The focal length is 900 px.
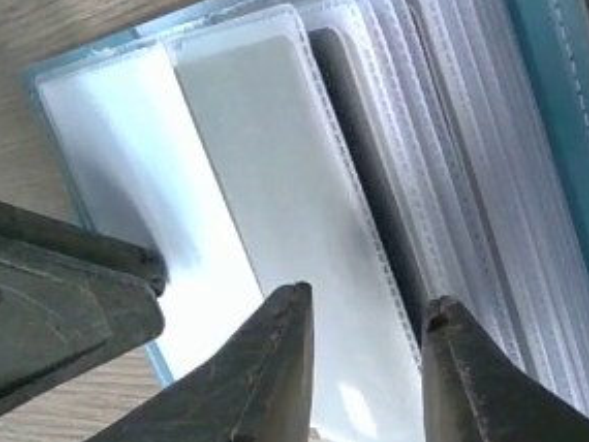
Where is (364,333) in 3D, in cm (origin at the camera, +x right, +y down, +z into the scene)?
(1.3, 2.0, 16.3)

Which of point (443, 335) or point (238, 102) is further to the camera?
point (238, 102)

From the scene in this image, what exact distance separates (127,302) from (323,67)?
0.088 m

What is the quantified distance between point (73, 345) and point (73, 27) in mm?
79

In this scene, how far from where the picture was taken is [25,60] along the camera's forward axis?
0.246 metres

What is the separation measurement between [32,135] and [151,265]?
0.207 feet

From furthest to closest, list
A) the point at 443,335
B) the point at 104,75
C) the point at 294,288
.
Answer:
the point at 104,75 → the point at 294,288 → the point at 443,335

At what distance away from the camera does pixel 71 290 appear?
20.4cm

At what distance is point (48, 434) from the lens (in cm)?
33.0

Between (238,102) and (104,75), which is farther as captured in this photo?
(104,75)

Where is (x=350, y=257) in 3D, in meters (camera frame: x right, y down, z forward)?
(0.010, 0.006, 0.156)

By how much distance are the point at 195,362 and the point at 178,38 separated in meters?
0.092

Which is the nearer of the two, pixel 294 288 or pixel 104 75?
pixel 294 288

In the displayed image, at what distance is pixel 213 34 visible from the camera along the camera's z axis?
16.3 centimetres

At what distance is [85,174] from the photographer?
24.4 cm

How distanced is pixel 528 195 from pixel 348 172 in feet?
0.101

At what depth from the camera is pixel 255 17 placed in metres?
0.152

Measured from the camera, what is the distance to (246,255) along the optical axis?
195 mm

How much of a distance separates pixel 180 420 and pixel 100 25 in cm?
15.1

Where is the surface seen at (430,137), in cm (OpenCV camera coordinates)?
(2.2, -1.3, 14.2)

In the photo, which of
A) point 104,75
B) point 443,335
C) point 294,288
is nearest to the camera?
point 443,335

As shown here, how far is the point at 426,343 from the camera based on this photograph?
0.399 ft

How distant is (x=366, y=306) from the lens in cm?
15.8
